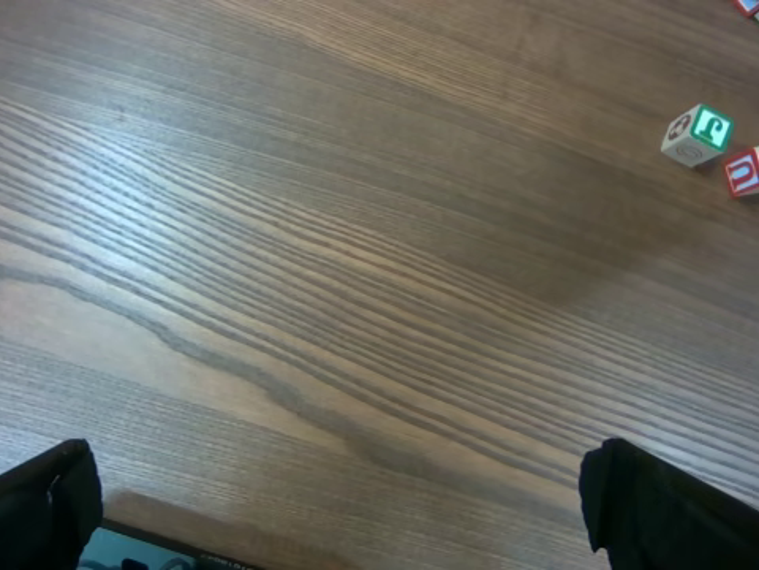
1. Check this for me: is the green-faced cube at [698, 136] narrower than 2 cm?
no
2. which way would the green-faced cube at [698, 136] have to go, left or right, to be in the middle of the frame horizontally?
left
